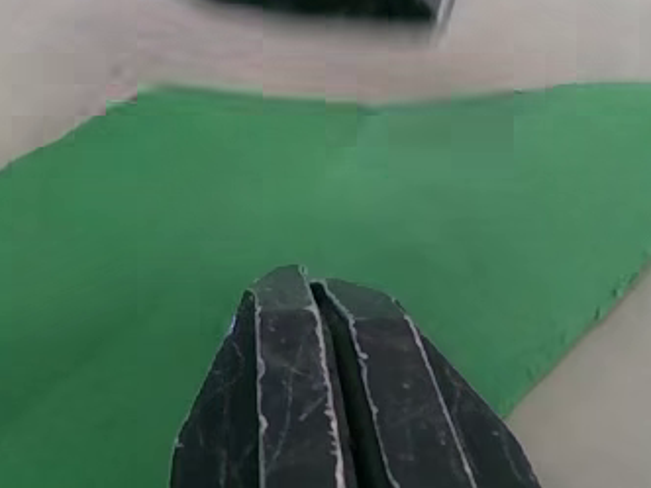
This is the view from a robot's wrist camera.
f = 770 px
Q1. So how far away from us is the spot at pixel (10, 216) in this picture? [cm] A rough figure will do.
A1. ~13 centimeters

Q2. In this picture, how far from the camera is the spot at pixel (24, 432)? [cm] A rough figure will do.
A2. ~10 centimeters

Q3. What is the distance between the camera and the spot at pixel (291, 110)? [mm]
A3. ~139 millimeters

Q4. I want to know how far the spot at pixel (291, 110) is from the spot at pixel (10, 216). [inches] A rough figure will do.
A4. ~2 inches

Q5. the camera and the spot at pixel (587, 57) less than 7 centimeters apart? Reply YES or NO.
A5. NO

